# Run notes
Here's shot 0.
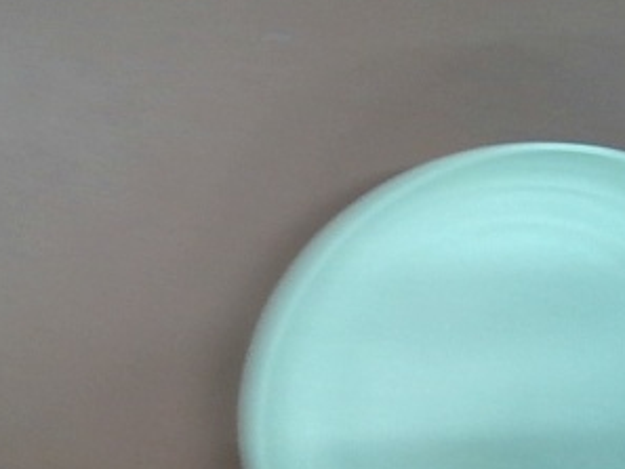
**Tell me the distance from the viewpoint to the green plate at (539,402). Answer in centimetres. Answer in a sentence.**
Its depth is about 34.5 centimetres.

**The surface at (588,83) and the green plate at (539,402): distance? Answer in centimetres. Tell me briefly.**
~13.2 centimetres

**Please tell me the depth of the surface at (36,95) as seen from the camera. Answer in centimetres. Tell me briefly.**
Maybe 34.5 centimetres.

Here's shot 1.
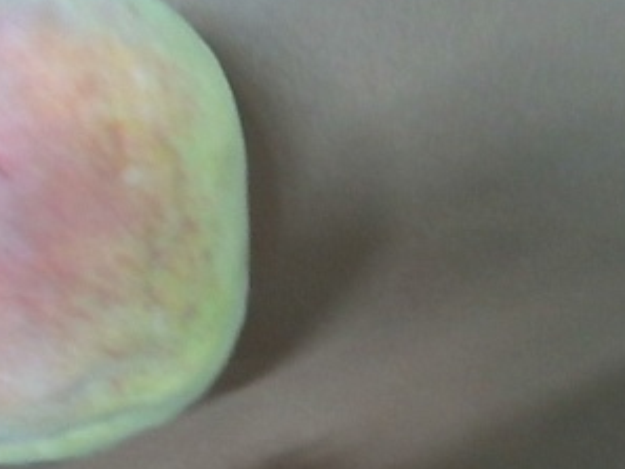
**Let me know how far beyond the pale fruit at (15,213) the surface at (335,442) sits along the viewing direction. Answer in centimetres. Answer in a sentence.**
The surface at (335,442) is 6.9 centimetres farther back.

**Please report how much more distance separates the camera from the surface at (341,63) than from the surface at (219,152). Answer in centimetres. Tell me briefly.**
Roughly 4.8 centimetres.

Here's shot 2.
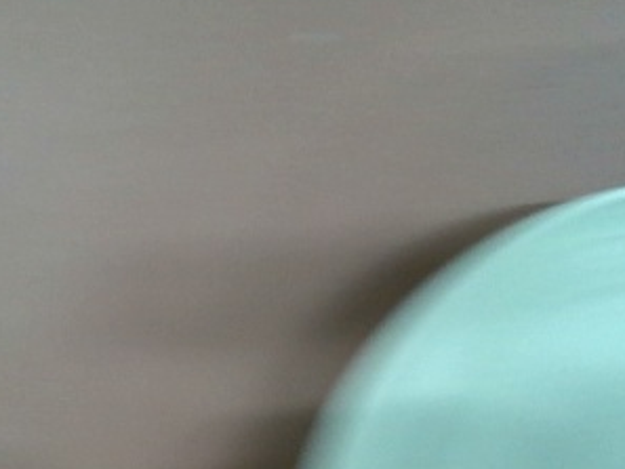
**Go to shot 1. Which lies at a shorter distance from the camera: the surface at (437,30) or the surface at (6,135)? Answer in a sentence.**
The surface at (6,135) sits closer.

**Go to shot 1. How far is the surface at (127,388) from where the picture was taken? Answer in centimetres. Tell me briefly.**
Roughly 11.0 centimetres from the viewpoint.

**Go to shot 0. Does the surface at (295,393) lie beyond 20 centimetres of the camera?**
yep

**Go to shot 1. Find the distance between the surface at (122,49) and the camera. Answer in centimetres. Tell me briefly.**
10.9 centimetres from the camera.

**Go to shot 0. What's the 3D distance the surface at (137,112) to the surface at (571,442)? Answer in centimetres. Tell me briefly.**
Straight line: 23.0 centimetres.

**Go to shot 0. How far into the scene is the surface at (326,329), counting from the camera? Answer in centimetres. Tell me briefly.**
Depth: 34.0 centimetres.

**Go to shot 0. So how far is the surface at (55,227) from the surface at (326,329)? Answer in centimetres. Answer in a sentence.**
That's roughly 12.4 centimetres.

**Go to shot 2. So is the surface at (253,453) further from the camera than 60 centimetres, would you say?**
nope

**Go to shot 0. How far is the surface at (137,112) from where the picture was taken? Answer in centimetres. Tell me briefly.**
34.6 centimetres, roughly.

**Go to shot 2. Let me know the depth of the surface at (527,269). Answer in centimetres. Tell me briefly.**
Maybe 25.6 centimetres.

